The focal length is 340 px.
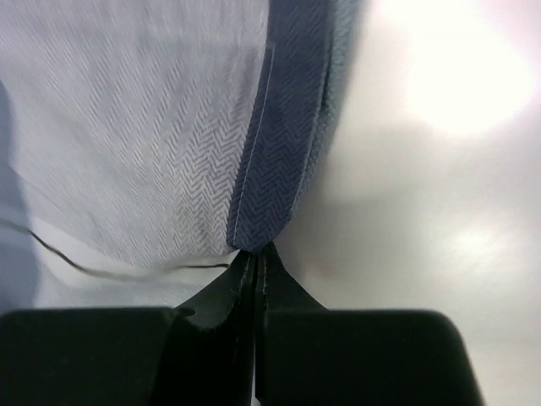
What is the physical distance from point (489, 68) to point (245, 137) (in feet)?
0.315

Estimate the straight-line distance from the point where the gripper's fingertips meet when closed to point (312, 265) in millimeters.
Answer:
28

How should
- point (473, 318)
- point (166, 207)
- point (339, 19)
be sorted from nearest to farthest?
1. point (339, 19)
2. point (473, 318)
3. point (166, 207)

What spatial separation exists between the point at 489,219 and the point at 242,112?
110mm

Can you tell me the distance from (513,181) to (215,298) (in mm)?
120

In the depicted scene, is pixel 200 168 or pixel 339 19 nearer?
pixel 339 19

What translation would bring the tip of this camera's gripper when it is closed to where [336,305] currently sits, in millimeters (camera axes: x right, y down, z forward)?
(36, 29, 12)

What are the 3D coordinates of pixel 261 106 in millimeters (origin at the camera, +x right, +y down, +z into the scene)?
(-4, -41, 139)

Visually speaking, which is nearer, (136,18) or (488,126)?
(488,126)

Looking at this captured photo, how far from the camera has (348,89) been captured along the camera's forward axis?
0.136 meters

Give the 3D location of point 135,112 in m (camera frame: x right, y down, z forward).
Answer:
(-0.066, -0.045, 0.161)

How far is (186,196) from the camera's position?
0.162m

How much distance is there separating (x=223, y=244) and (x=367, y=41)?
0.108m

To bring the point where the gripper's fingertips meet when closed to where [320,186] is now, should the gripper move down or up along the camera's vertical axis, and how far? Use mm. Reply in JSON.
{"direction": "up", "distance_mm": 28}

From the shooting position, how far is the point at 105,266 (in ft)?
0.641

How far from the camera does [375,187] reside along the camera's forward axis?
142mm

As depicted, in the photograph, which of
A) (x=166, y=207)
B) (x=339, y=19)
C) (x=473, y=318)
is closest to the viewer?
(x=339, y=19)

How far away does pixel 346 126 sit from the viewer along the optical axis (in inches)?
5.50

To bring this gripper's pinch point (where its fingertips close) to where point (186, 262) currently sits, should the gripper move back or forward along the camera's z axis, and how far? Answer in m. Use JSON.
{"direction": "forward", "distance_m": 0.026}

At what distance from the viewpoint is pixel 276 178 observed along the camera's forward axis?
0.140 metres

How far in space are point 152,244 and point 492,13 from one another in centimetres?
17.6

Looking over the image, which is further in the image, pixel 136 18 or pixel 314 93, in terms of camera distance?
pixel 136 18

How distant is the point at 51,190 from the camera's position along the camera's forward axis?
0.628ft

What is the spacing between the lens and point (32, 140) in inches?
7.41

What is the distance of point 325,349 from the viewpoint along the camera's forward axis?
31 millimetres

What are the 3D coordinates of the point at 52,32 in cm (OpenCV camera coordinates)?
(-11.0, -8.7, 16.6)

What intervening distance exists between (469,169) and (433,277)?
48 mm
